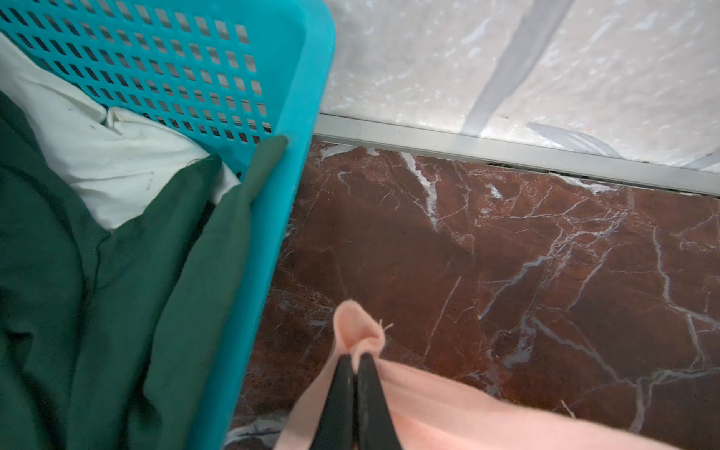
Question: How far apart are the spot at pixel x=170, y=142 and the spot at pixel x=74, y=20 in real space, point to point? I need it in centimetres.
Answer: Roughly 7.2 cm

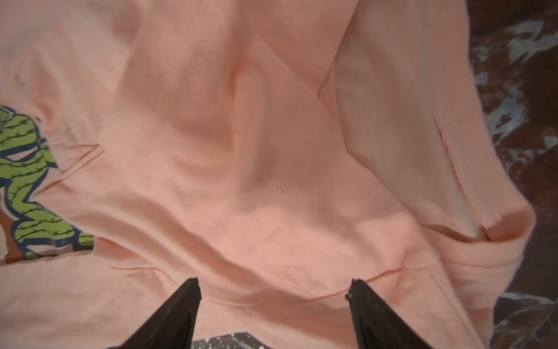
Question: How far apart are the spot at pixel x=420, y=55 and the spot at pixel x=307, y=235 in real space, point to point? I need it in centimetres.
Answer: Roughly 11.3 cm

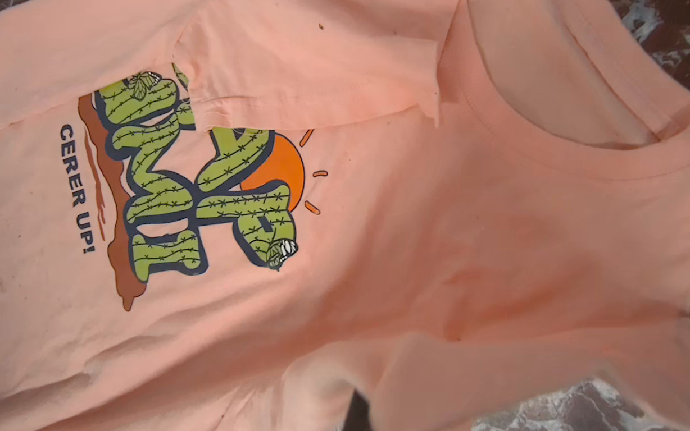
Question: How far apart are the spot at pixel x=400, y=224 and the spot at pixel x=225, y=359 in real space, point to point? I need it in centimetres.
Answer: Roughly 16.7 cm

